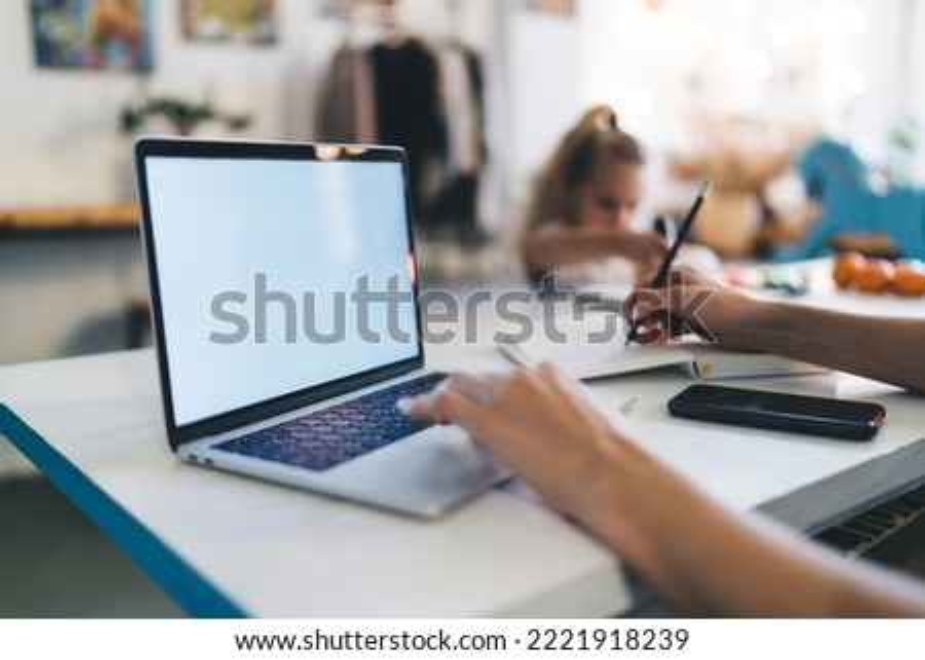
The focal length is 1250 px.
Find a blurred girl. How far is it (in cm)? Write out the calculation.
Position in the image: (588, 206)
Endpoints: (574, 280), (607, 107)
Size in the image = sqrt((607 - 574)**2 + (280 - 107)**2) = 176 px
Actual size ~ 29.3 cm
Distance from the camera = focal length * actual size / size in the image = 1250 * 29.3 / 176 = 208.1 cm
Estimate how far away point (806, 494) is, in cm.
80.7
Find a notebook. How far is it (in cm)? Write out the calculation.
Position in the image: (297, 319)
Endpoints: (198, 142), (408, 512)
Size in the image = sqrt((408 - 198)**2 + (512 - 142)**2) = 425 px
Actual size ~ 31.0 cm
Distance from the camera = focal length * actual size / size in the image = 1250 * 31.0 / 425 = 91.2 cm
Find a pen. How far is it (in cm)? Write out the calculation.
Position in the image: (673, 249)
Endpoints: (625, 344), (708, 181)
Size in the image = sqrt((708 - 625)**2 + (344 - 181)**2) = 183 px
Actual size ~ 17.2 cm
Distance from the camera = focal length * actual size / size in the image = 1250 * 17.2 / 183 = 117.5 cm
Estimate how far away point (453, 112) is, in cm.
268.0
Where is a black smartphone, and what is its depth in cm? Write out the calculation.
Position in the image: (780, 412)
Endpoints: (671, 399), (882, 422)
Size in the image = sqrt((882 - 671)**2 + (422 - 399)**2) = 212 px
Actual size ~ 15.8 cm
Distance from the camera = focal length * actual size / size in the image = 1250 * 15.8 / 212 = 93.2 cm
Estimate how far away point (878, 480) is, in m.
0.869
